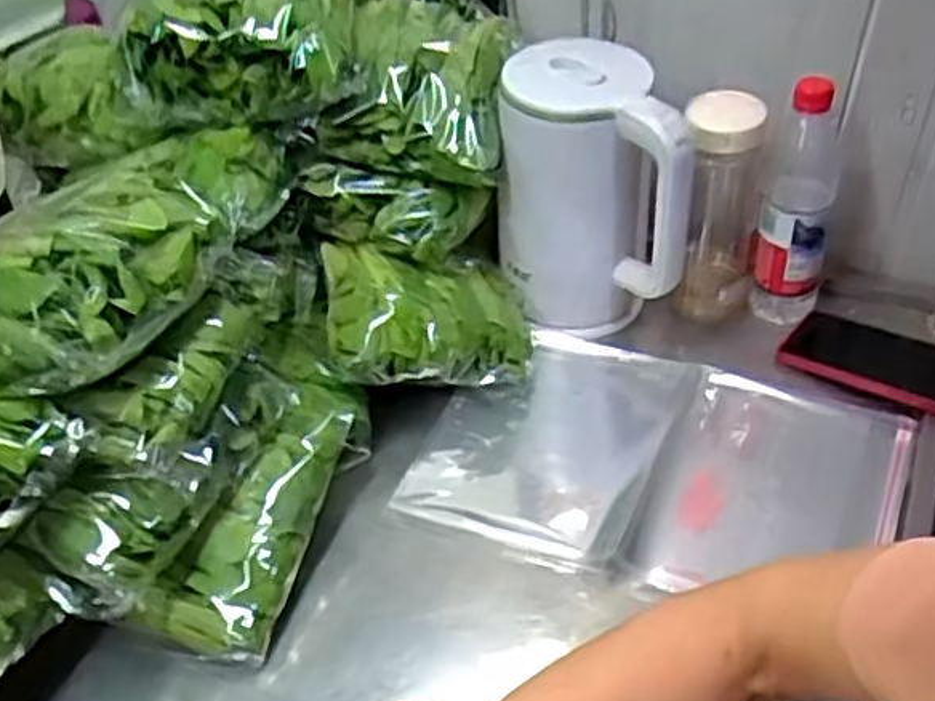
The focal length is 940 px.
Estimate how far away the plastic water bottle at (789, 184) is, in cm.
83.0
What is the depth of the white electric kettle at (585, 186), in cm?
85.0
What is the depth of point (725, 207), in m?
0.82
